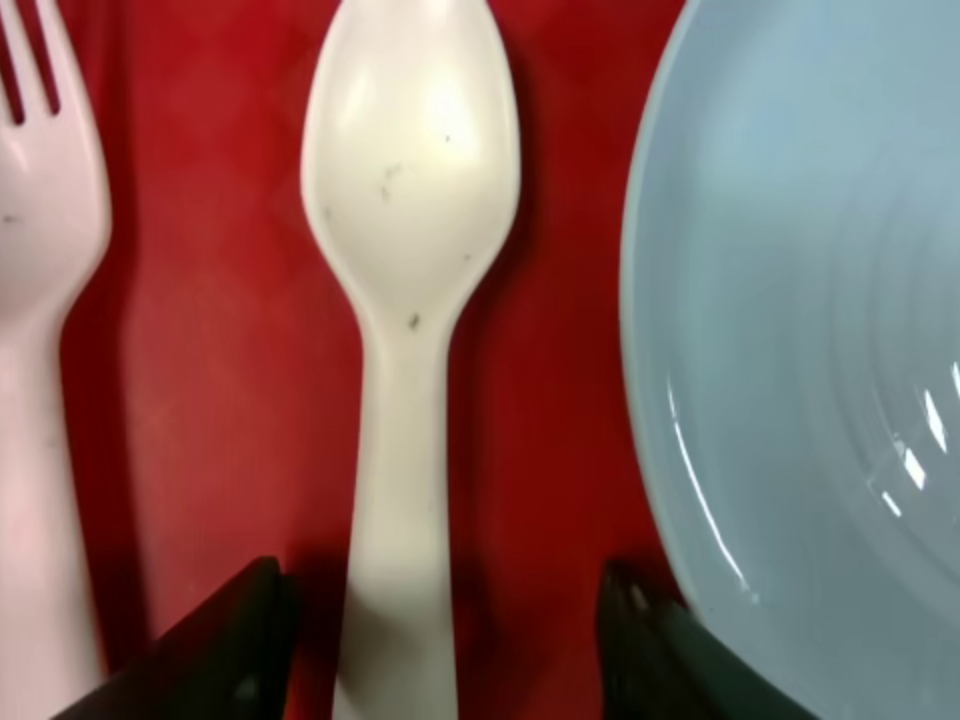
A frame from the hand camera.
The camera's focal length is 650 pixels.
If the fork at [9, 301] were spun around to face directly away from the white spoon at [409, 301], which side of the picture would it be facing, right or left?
left

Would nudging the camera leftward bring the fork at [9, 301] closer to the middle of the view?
yes

